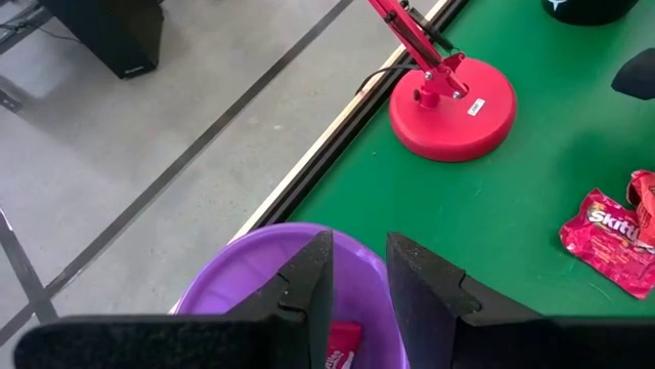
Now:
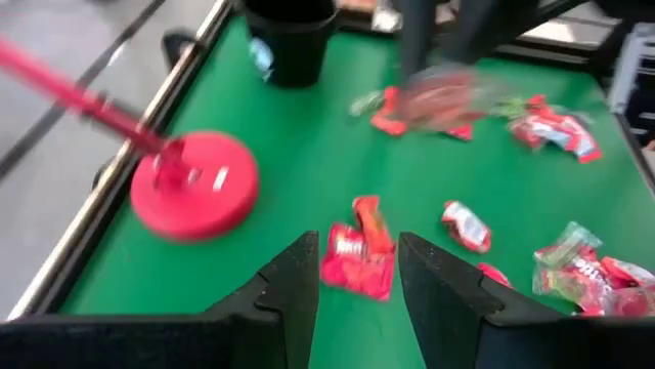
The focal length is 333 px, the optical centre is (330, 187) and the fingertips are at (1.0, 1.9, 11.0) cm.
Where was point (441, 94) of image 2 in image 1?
out of view
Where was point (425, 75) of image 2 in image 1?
out of view
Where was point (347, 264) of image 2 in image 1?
[598, 239]
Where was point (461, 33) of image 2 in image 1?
out of view
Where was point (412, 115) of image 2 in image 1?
out of view
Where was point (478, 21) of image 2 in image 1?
out of view
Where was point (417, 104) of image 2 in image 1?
out of view
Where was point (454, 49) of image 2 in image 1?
out of view
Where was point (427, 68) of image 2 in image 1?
out of view
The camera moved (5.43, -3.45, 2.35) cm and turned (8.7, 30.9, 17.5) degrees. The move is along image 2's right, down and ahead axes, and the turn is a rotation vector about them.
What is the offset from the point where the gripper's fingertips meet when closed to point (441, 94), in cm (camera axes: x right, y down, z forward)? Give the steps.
In image 1: out of view, so can't triangulate
Estimated depth: about 13.2 cm
Right of the camera = (x - centre x) * depth / focal length = (441 - 330) * 13.2 / 333 = 4.4 cm
Down from the camera = (y - centre y) * depth / focal length = (94 - 187) * 13.2 / 333 = -3.7 cm
Offset = (right, down, depth) - fingertips = (4.4, -3.7, 13.2) - (1.0, 1.9, 11.0) = (3.4, -5.6, 2.2) cm
Between the fingers? no
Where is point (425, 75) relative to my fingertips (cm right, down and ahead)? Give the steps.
In image 1: out of view, so can't triangulate
Estimated depth: about 13.5 cm
Right of the camera = (x - centre x) * depth / focal length = (425 - 330) * 13.5 / 333 = 3.9 cm
Down from the camera = (y - centre y) * depth / focal length = (75 - 187) * 13.5 / 333 = -4.5 cm
Offset = (right, down, depth) - fingertips = (3.9, -4.5, 13.5) - (1.0, 1.9, 11.0) = (2.9, -6.4, 2.5) cm
Between the fingers? no
